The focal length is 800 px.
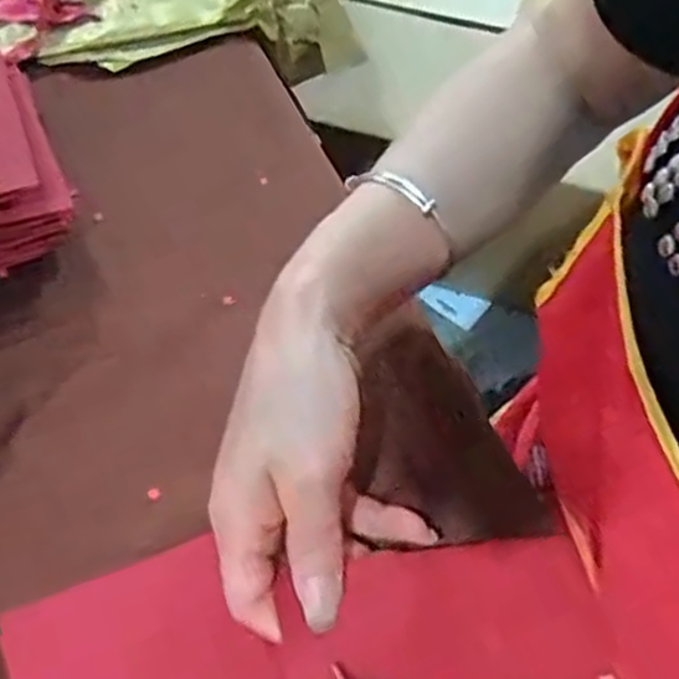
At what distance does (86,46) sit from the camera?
0.519 m

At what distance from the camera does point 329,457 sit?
0.292m

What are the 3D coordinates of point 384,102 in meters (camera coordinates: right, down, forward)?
(0.054, -0.290, 0.969)

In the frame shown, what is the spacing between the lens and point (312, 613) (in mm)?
296

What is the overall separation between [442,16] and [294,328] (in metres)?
0.795

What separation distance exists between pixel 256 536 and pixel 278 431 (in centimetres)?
3.8

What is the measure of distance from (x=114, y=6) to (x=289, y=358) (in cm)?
36.6

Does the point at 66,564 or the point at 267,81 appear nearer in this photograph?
the point at 66,564

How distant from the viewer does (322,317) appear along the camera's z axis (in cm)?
30.4

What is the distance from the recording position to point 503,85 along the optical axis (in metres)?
0.346

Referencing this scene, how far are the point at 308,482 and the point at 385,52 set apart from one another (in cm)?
77.3

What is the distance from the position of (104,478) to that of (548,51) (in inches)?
10.54

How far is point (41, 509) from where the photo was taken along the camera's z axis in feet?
1.124

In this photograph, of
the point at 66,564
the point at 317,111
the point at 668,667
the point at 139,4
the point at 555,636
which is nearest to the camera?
the point at 668,667

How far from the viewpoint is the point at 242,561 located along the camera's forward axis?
0.949 ft

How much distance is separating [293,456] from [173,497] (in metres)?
0.086

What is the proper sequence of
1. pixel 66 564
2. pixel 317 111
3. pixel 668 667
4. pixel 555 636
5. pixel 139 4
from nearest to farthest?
pixel 668 667 → pixel 555 636 → pixel 66 564 → pixel 139 4 → pixel 317 111

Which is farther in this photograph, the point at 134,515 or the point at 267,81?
the point at 267,81

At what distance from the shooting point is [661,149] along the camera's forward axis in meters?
0.209

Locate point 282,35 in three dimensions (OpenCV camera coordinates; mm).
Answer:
(-41, -218, 563)

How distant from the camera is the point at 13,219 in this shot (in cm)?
40.0

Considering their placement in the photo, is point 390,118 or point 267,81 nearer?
point 267,81

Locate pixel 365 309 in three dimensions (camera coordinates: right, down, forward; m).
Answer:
(0.010, -0.012, 0.323)
